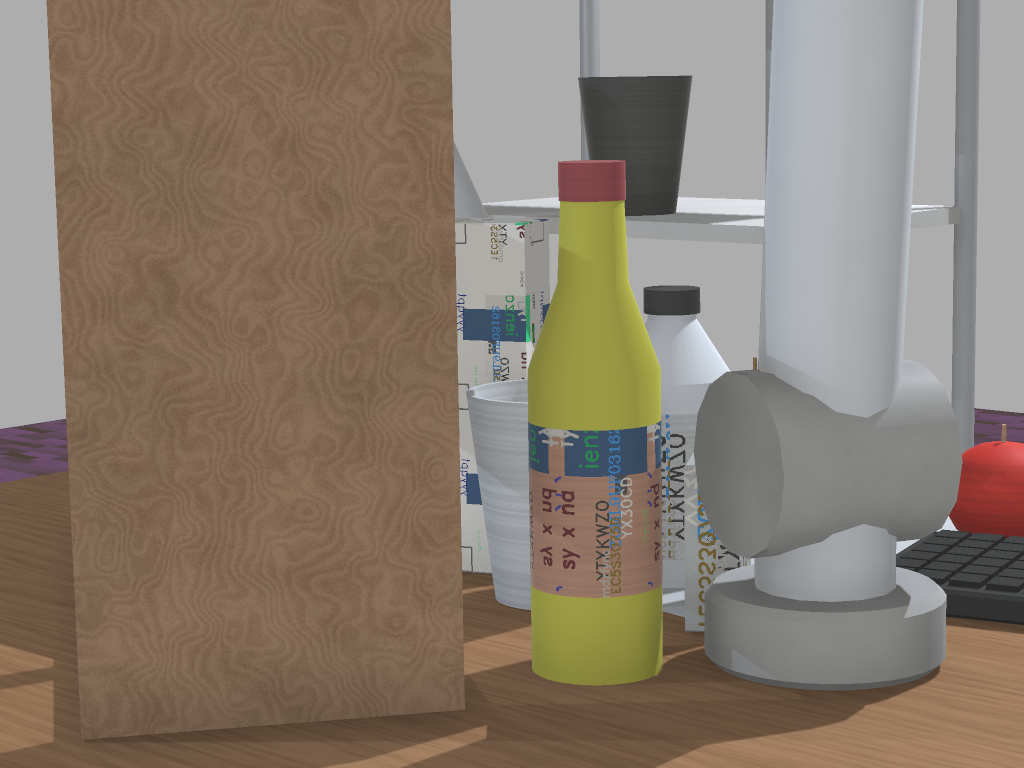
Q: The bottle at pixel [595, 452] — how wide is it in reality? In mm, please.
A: 59 mm.
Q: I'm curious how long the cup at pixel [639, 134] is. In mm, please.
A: 84 mm.
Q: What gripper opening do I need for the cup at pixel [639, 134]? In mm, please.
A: 58 mm.
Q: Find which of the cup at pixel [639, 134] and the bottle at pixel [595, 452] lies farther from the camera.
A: The cup.
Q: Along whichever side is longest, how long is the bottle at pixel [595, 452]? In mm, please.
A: 232 mm.
